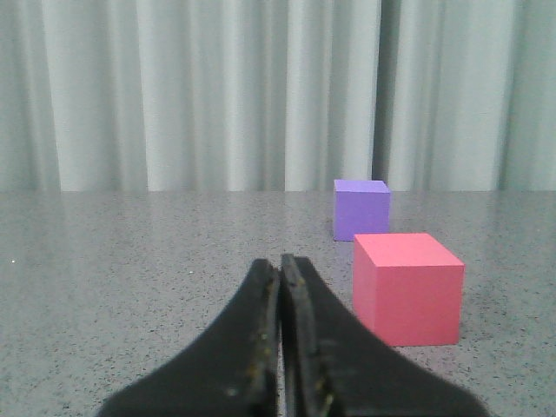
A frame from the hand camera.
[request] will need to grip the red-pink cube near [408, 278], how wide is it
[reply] 0.082 metres
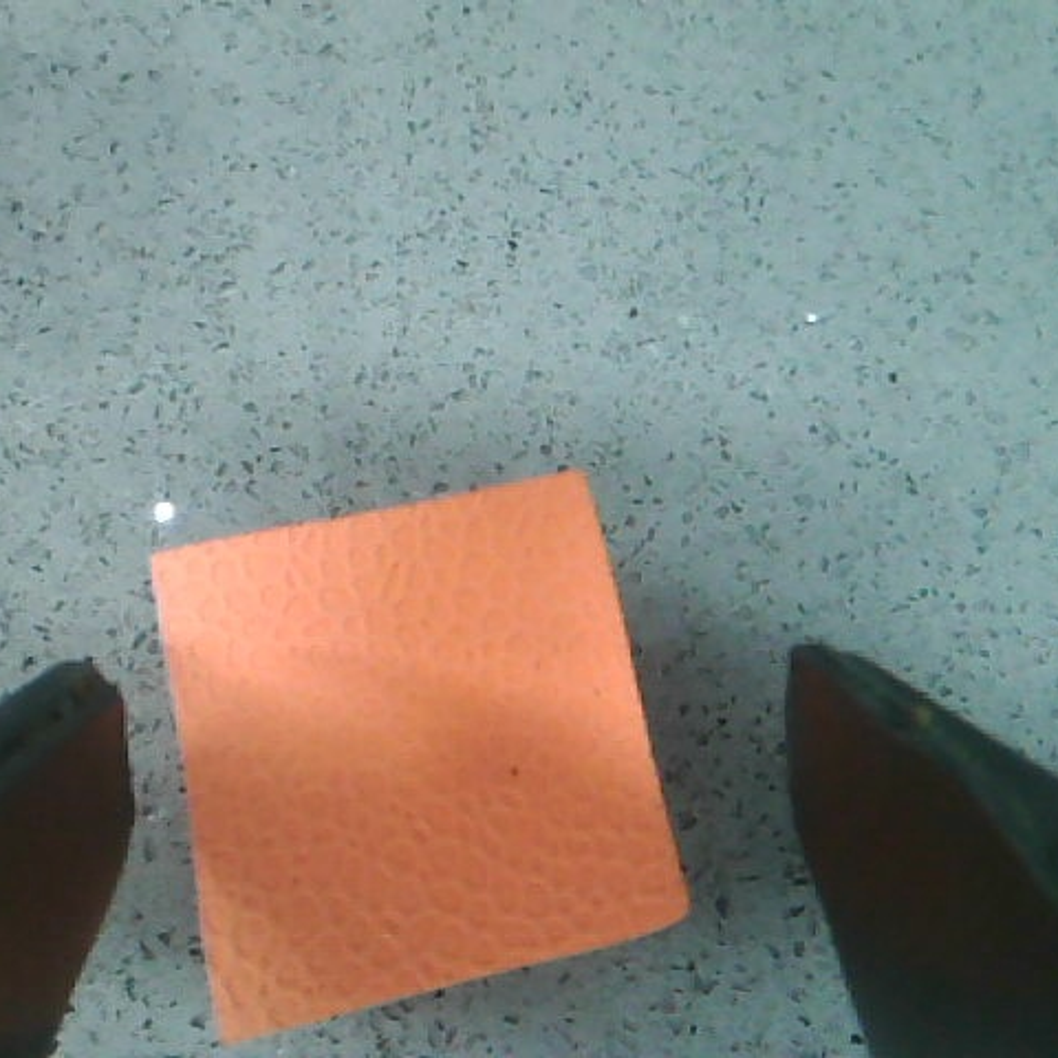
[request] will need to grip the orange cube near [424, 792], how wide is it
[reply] 0.056 metres
